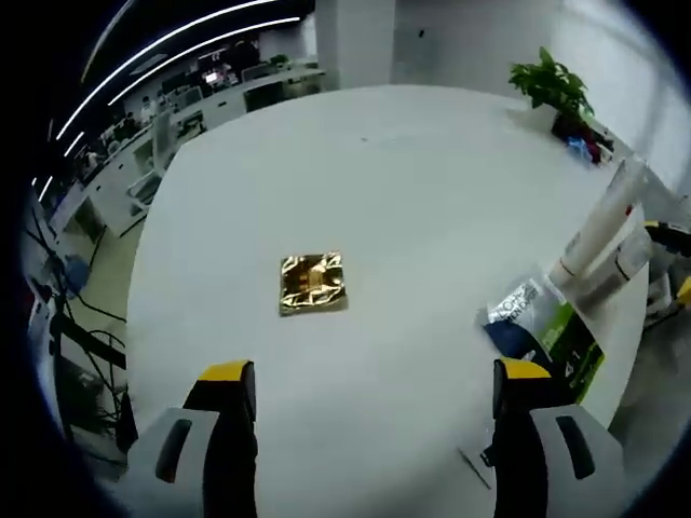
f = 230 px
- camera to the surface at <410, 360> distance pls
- The surface at <410, 360> appears at a camera distance of 17 centimeters.
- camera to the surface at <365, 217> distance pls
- The surface at <365, 217> appears at a camera distance of 26 centimeters.
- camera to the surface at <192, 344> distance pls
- The surface at <192, 344> appears at a camera distance of 17 centimeters.
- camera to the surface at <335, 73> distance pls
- The surface at <335, 73> appears at a camera distance of 179 centimeters.
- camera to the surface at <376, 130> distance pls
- The surface at <376, 130> appears at a camera distance of 42 centimeters.
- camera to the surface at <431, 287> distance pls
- The surface at <431, 287> appears at a camera distance of 21 centimeters.
